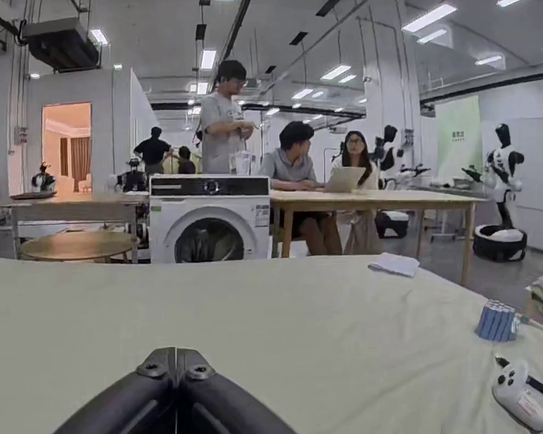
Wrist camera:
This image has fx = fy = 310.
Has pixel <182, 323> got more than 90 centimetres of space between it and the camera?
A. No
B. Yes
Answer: A
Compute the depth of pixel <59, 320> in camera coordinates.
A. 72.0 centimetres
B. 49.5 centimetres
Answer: B
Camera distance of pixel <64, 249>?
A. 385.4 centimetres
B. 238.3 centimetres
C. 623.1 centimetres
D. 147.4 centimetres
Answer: D
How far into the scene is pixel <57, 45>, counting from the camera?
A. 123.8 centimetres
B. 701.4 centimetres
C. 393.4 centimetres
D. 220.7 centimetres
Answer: C
